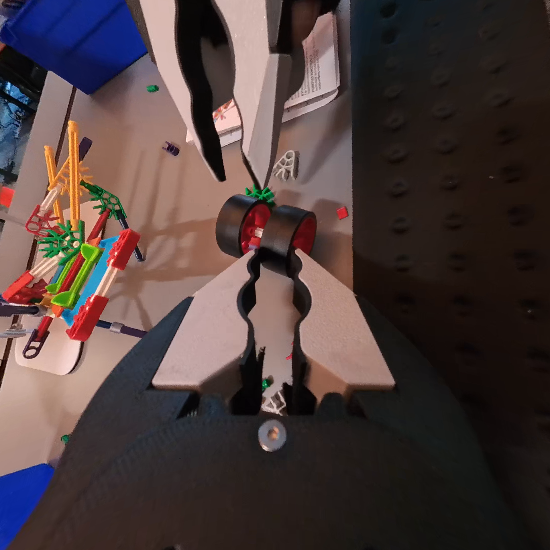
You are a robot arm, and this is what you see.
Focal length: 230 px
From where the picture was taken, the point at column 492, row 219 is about 0.11 meters away.
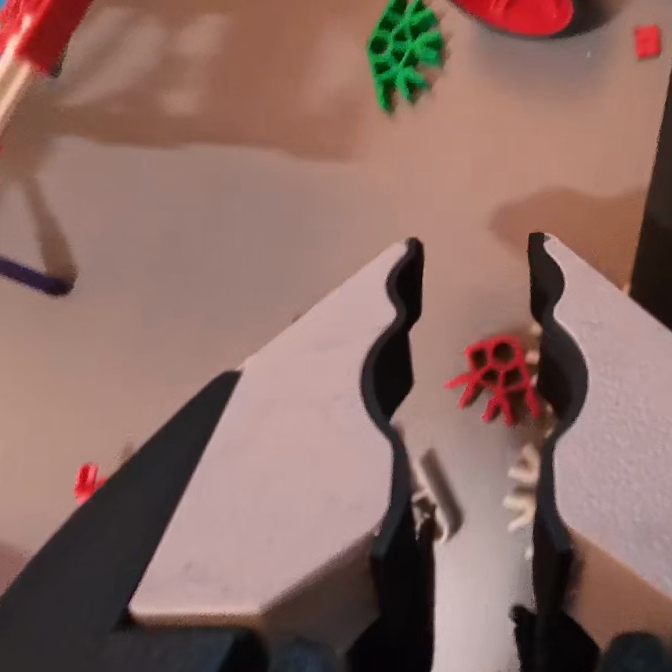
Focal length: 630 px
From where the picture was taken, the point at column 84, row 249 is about 0.25 meters away.
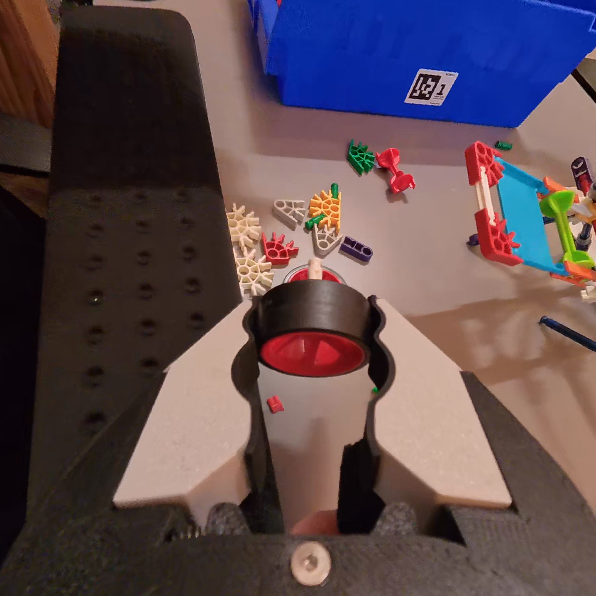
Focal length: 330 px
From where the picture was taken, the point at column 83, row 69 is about 0.27 meters away.
